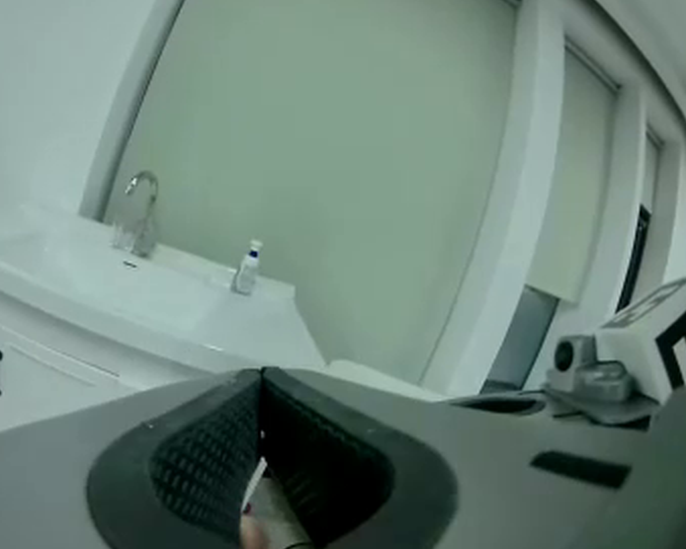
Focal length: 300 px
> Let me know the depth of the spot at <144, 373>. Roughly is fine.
roughly 47 centimetres
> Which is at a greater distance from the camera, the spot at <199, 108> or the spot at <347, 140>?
the spot at <347, 140>
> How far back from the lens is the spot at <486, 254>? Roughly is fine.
roughly 135 centimetres
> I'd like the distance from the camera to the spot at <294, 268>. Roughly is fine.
roughly 116 centimetres
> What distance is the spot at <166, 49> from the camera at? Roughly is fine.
roughly 82 centimetres
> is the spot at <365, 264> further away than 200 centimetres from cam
no
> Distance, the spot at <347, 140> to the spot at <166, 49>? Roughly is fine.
roughly 80 centimetres
